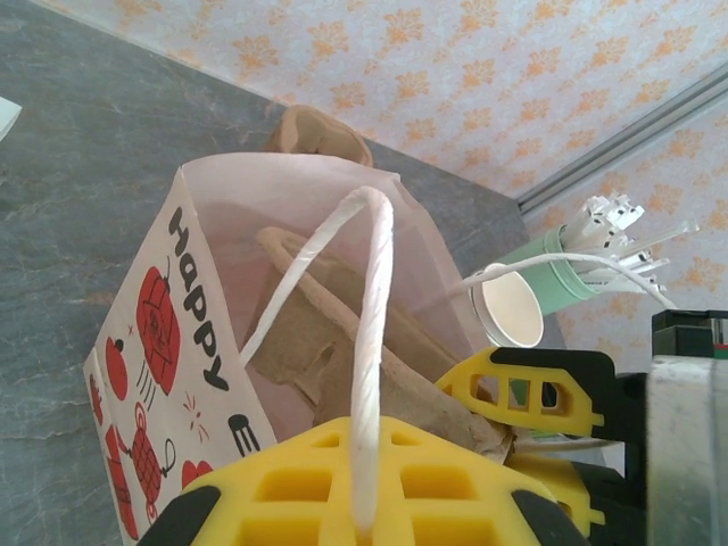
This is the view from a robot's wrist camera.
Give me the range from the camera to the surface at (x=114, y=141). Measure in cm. 43.2
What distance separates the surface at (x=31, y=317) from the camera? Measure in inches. 13.0
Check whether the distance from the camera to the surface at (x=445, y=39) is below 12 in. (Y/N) N
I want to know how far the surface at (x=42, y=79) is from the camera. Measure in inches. 16.3
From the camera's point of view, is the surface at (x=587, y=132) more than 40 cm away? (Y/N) Y
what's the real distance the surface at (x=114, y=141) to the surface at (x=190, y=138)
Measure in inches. 3.2
